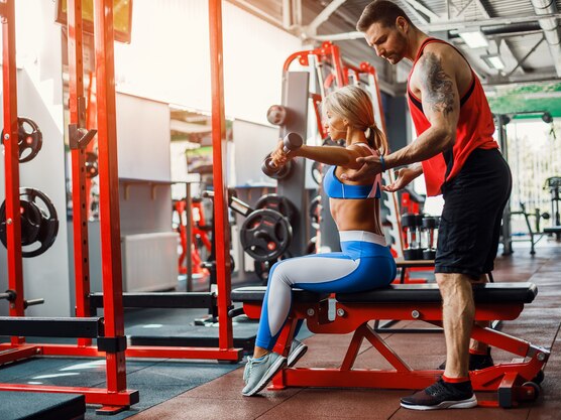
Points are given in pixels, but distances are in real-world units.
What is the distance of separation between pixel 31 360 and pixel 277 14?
21.6 ft

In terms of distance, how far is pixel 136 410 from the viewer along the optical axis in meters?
2.85

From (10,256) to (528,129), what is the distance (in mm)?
13616

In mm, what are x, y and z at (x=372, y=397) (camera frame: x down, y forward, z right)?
(718, 2877, 353)

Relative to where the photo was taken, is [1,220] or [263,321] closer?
[263,321]

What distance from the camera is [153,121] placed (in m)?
6.58

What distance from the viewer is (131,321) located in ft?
18.3

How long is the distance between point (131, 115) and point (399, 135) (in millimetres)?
8703

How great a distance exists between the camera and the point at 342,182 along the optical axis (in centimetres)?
286

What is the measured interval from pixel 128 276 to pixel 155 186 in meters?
1.12

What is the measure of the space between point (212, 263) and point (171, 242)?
163 cm

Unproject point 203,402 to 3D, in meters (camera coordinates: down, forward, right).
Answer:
(0.76, 2.95, -0.30)

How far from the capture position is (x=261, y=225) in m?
4.92

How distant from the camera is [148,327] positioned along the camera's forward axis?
517 cm

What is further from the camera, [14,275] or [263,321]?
[14,275]

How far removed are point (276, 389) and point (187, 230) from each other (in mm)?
3707

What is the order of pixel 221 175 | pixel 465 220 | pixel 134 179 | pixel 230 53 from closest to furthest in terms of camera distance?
pixel 465 220
pixel 221 175
pixel 134 179
pixel 230 53

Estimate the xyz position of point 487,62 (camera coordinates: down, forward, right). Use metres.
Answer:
(-2.73, 13.93, 3.84)

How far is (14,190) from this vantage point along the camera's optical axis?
3.92m

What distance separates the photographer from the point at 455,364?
2.54m

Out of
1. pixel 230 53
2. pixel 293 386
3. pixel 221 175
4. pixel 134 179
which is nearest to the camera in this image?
pixel 293 386

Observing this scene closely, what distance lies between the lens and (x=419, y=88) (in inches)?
100
